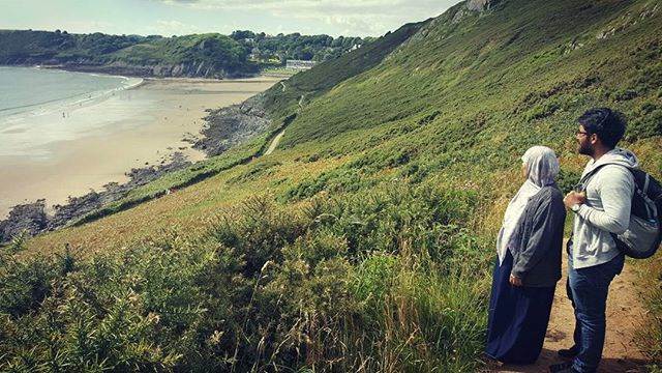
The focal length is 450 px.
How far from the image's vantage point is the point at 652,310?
15.6 ft

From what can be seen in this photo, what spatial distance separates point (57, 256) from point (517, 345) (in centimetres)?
541

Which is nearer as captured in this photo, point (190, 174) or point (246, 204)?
point (246, 204)

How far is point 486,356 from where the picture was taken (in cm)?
438

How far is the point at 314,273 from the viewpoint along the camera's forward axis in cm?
447

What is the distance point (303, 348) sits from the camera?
3.81m

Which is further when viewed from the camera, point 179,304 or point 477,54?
point 477,54

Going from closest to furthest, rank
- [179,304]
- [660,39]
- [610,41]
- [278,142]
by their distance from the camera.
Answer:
[179,304], [660,39], [610,41], [278,142]

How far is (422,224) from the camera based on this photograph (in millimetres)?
6180

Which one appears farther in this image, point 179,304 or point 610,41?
point 610,41

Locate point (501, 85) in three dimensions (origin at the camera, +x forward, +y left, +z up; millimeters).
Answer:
(41812, -15934, 9444)

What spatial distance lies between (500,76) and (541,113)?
22.4 meters

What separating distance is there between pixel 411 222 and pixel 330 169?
2544cm

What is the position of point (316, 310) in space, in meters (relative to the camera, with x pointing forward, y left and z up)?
(3.88, 0.13, -1.07)

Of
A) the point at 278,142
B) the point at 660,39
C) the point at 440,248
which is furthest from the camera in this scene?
the point at 278,142

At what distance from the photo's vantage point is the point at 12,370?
2.86 meters

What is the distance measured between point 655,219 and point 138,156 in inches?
2187

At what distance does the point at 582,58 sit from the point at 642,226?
36.9m

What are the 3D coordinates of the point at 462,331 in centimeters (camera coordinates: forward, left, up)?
(427, -126, -138)

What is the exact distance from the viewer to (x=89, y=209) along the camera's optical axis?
36844 millimetres

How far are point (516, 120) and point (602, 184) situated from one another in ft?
79.1

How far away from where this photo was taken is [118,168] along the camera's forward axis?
4866 centimetres

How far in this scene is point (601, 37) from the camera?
38094 millimetres
